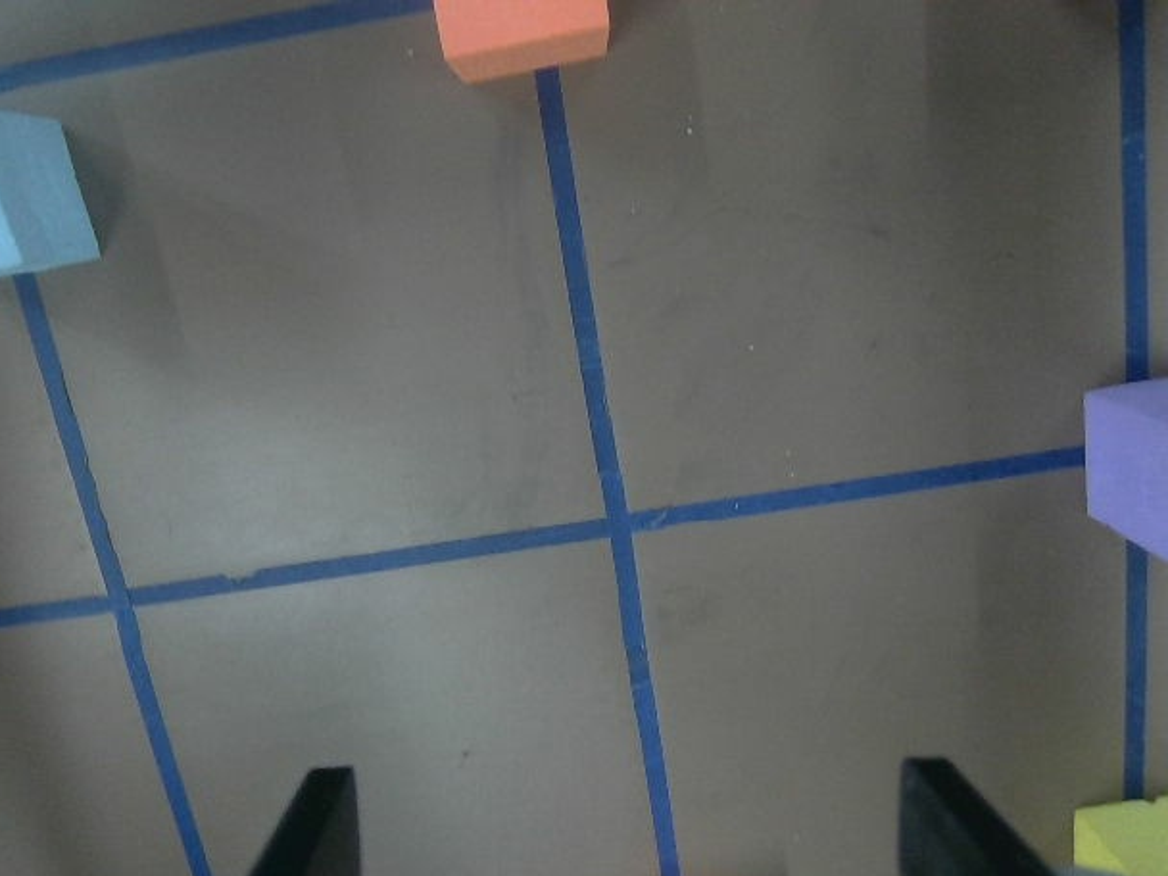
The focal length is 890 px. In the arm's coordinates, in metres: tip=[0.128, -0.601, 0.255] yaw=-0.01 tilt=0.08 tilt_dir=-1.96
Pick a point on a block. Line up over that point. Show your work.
Block: pixel (12, 216)
Going straight down, the gripper lands at: (600, 482)
Error right in the picture: about -0.221 m
Error up in the picture: about 0.120 m
Picture right, in the arm's axes = (cos(yaw), sin(yaw)) = (cos(-0.01), sin(-0.01)) = (1.000, -0.010)
Picture up, in the arm's axes = (-sin(yaw), cos(yaw)) = (0.010, 1.000)
Move = error right * picture right + error up * picture up = -0.221 * (1.000, -0.010) + 0.120 * (0.010, 1.000) = (-0.220, 0.122) m
Target = tip + move = (0.128, -0.601) + (-0.220, 0.122) = (-0.092, -0.479) m
Length of the move = sqrt((-0.220)^2 + 0.122^2) = 0.252 m
Lined up to begin with (within 0.02 m)? 0.252 >= 0.02, so no
